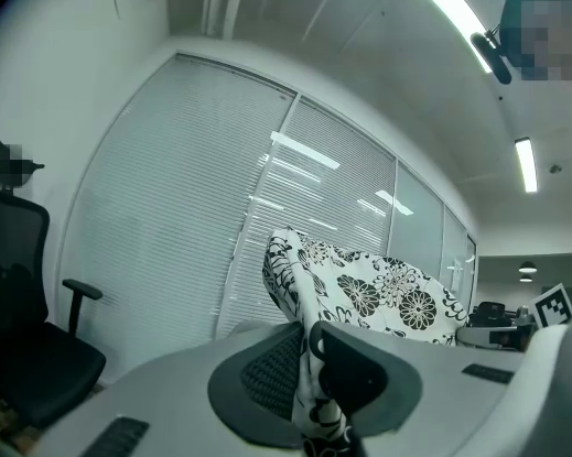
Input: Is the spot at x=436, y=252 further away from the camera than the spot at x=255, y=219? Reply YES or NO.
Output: YES
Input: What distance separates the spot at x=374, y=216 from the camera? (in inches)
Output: approximately 26.1 inches
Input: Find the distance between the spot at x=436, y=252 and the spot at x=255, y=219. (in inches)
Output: approximately 43.1 inches
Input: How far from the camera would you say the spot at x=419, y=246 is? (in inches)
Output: approximately 29.4 inches
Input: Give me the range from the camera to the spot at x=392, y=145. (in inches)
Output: approximately 26.3 inches
